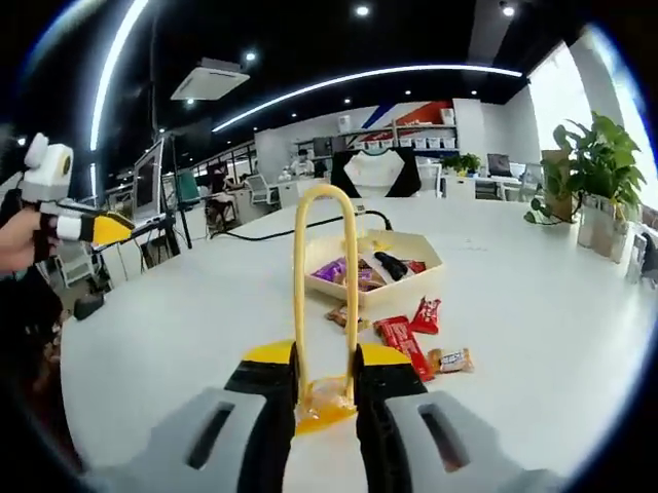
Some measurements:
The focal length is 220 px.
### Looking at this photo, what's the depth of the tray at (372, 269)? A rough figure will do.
Its depth is about 10 inches.

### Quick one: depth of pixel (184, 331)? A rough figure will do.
8 inches from the camera.

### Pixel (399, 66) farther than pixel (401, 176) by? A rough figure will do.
The gap is 56 inches.

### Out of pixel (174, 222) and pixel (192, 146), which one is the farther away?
Pixel (192, 146).

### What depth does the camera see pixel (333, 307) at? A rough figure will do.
Around 10 inches.

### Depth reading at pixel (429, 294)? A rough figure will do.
It's about 9 inches away.

